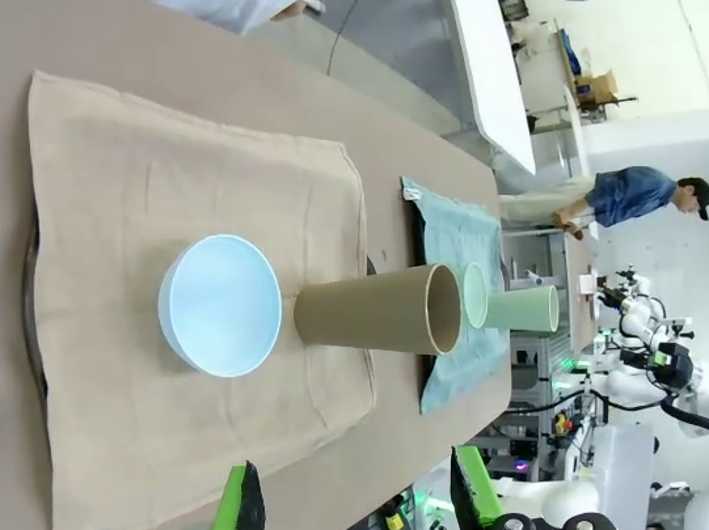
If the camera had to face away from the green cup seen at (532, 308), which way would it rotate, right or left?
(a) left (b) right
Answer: (a) left
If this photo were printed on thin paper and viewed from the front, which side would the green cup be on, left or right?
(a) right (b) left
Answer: (a) right
